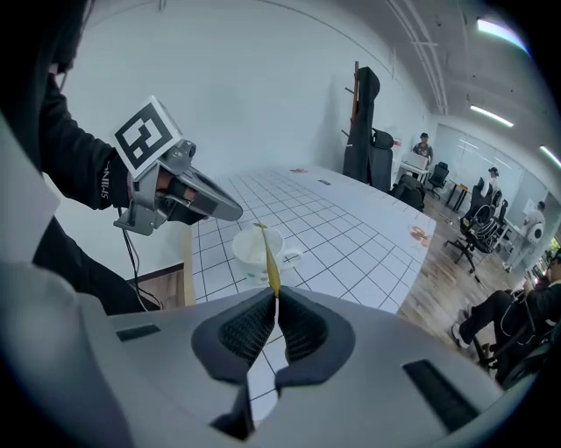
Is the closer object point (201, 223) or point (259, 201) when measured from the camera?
point (201, 223)

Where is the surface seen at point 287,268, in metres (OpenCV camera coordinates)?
(0.017, 0.108, 0.294)

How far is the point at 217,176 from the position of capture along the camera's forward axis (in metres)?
0.85

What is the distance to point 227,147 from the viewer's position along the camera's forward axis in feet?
2.57

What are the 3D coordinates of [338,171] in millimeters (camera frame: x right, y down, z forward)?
(661, -554, 1353)

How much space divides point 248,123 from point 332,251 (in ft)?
3.02

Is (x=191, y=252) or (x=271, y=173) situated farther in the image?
(x=271, y=173)

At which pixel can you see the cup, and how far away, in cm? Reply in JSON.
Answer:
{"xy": [250, 251], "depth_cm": 27.7}

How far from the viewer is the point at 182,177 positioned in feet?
0.42

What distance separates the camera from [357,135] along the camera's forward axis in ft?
2.87

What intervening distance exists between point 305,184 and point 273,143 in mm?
462

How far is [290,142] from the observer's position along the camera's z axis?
37.60 inches

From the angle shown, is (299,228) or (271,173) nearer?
(299,228)

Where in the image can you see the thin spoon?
[269, 263]

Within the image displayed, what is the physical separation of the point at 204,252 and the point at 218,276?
9.5 centimetres

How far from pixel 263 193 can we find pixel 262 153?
480 mm

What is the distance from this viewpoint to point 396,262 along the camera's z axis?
0.937 feet

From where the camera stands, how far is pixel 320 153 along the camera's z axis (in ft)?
3.71

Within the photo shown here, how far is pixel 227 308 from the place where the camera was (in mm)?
66
